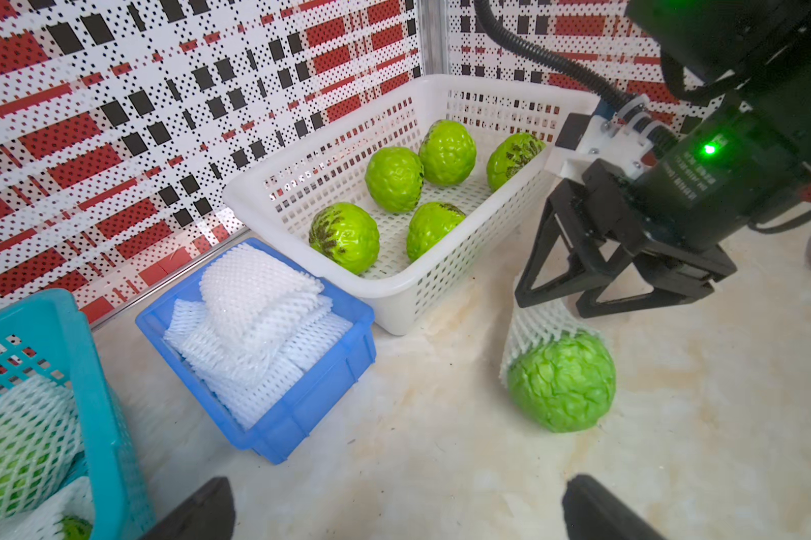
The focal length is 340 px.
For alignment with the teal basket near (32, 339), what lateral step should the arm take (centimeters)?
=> left by 30.5 centimeters
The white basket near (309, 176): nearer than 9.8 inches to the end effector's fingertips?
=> no
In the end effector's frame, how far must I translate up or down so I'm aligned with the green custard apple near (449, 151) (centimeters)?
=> up by 5.1 centimeters
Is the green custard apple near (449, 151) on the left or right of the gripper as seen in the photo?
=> right
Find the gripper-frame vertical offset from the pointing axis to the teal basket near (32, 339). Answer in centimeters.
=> down by 6.7 centimeters
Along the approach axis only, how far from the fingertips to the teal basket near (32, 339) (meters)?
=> about 0.178 meters
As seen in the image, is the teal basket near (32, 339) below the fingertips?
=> no
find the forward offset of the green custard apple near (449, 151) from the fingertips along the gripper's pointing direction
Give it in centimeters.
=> about 40.1 centimeters
